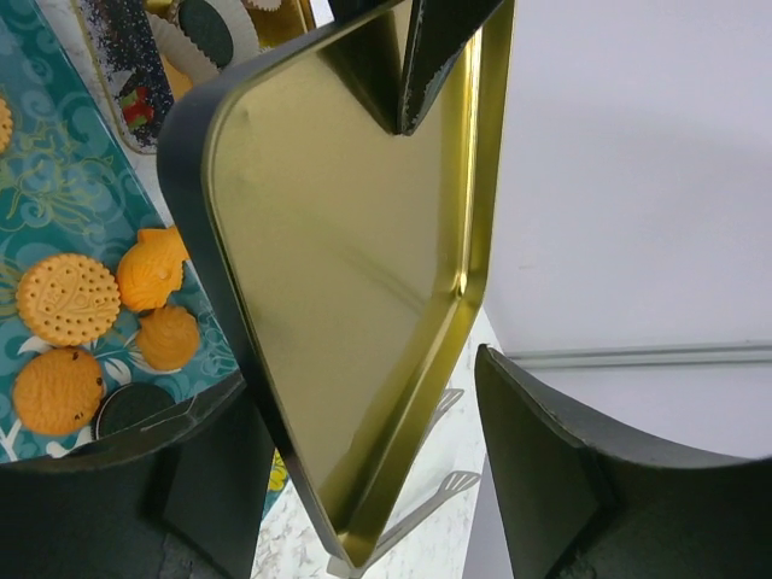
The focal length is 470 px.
(1) If the orange cookie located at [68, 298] were shoved sideways into the lid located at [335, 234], which side of the orange cookie would take the hit, left or right, as the camera sees it?
Solution: Right.
(2) From which side of the photo should a sideways-moving cover start so that the orange cookie stays visible longer than the lid, right or left?
Solution: Right.
(3) Which of the lid or the orange cookie could a straight wire from the camera reach using the shorter length?
Solution: The lid.
(4) If the arm drove the camera straight at either of the orange cookie or the lid at the same speed, which would leave less time to stop before impact?
Solution: The lid.
